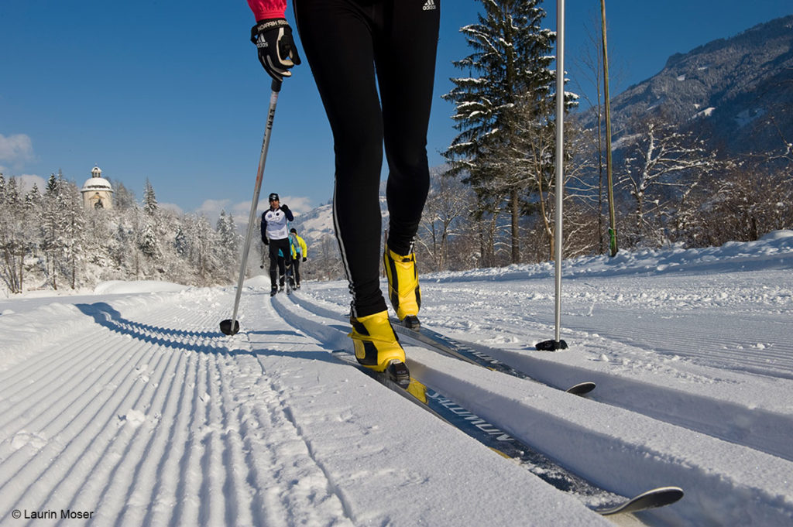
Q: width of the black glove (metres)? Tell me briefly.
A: Somewhere near 0.09 meters.
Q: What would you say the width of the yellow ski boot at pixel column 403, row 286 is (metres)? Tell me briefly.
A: Around 0.08 meters across.
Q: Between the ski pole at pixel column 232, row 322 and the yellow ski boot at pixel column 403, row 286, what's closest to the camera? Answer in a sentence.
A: The yellow ski boot is closer to the camera.
